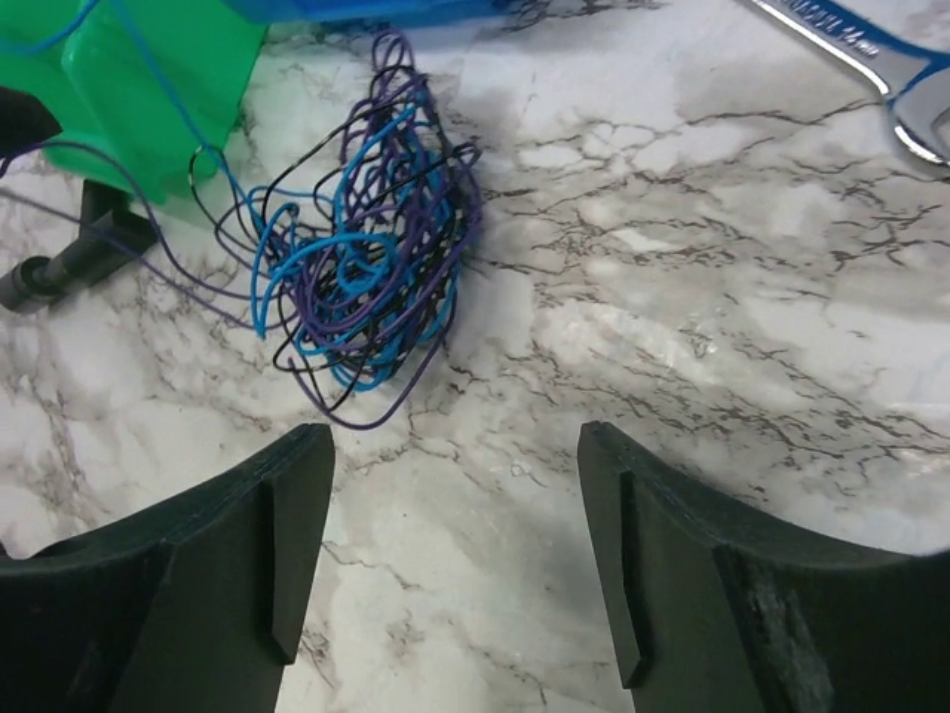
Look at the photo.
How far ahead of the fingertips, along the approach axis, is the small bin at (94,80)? 16.9 cm
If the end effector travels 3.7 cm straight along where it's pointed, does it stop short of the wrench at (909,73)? Yes
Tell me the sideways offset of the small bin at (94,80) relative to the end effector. Left 15.6 cm
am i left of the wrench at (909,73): Yes
